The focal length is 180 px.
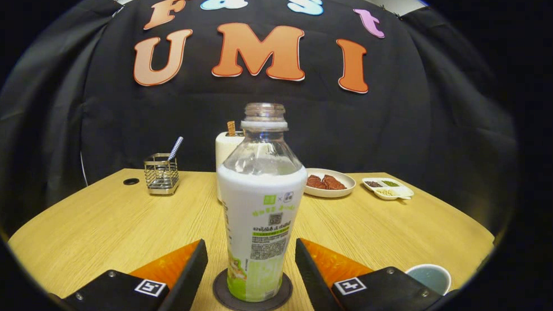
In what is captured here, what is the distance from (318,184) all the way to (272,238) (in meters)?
0.38

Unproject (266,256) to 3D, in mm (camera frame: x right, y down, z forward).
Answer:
(-4, 78, 106)

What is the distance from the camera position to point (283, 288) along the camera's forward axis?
0.466ft

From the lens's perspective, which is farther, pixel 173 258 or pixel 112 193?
pixel 112 193

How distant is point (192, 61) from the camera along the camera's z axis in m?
0.54

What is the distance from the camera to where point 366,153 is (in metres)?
0.73

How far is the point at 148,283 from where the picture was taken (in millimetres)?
54

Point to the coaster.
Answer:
(253, 306)

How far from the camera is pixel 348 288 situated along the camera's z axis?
0.06 m

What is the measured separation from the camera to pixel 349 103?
2.191 feet

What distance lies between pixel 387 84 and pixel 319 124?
0.44m

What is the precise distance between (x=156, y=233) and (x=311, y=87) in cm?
67.4

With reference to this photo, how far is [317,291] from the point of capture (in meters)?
0.08

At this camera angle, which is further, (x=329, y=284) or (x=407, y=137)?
(x=407, y=137)

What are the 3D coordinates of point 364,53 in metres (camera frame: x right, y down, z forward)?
(0.413, -0.523, 0.626)

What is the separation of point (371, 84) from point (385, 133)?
0.25m

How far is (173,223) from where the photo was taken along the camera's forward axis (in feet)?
0.83

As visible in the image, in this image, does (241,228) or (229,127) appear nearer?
(241,228)
